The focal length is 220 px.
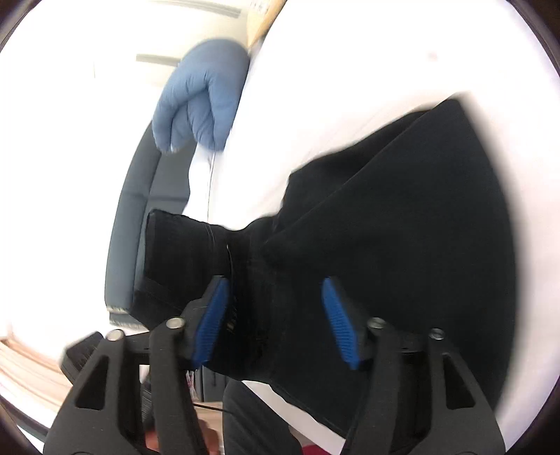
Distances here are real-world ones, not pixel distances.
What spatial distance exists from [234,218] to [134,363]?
1.980 feet

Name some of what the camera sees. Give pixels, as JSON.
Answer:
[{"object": "pants", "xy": [403, 228]}, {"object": "dark headboard", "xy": [130, 217]}]

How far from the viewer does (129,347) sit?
0.061m

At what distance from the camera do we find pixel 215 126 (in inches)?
33.10

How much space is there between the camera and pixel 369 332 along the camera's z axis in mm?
68

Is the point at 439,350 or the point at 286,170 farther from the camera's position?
the point at 286,170

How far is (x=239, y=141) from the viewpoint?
0.734 metres

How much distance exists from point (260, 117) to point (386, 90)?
0.448m

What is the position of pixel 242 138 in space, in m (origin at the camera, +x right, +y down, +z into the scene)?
(-0.118, -0.328, 0.696)

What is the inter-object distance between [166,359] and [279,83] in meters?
0.598

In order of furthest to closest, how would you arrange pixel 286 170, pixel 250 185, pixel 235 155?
1. pixel 235 155
2. pixel 250 185
3. pixel 286 170

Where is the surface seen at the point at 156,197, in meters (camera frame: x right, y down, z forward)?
(-1.045, -0.311, 1.666)

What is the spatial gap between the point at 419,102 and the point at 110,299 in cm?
191.0

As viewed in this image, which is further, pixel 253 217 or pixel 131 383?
pixel 253 217

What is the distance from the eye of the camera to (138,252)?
146.3 centimetres

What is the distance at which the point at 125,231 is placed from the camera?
56.46 inches

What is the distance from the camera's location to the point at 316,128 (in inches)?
11.81

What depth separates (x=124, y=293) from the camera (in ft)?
4.360
